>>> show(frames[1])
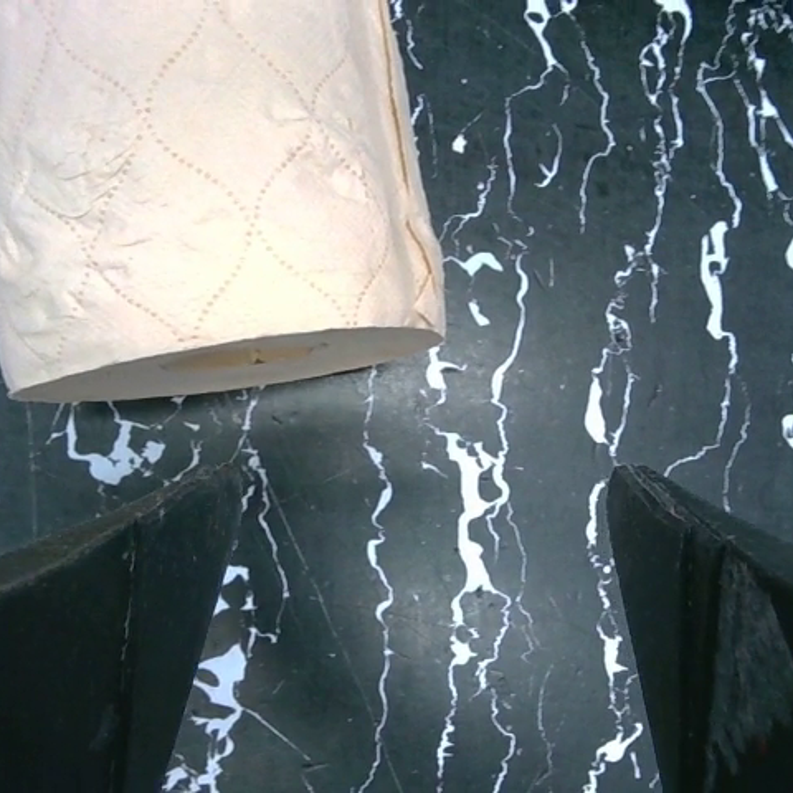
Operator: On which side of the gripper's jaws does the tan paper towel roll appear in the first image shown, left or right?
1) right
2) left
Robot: 2)
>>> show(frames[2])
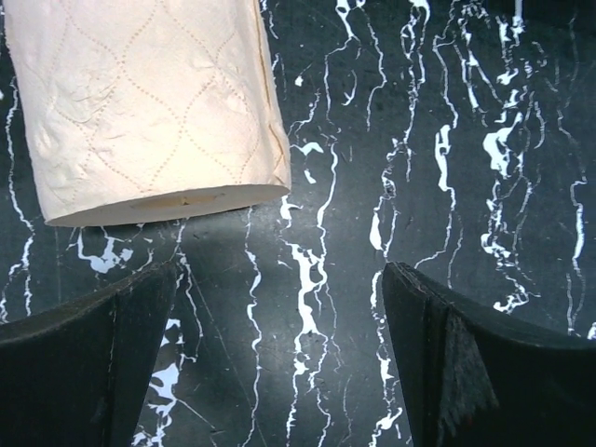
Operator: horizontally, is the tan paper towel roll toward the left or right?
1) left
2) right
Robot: 1)
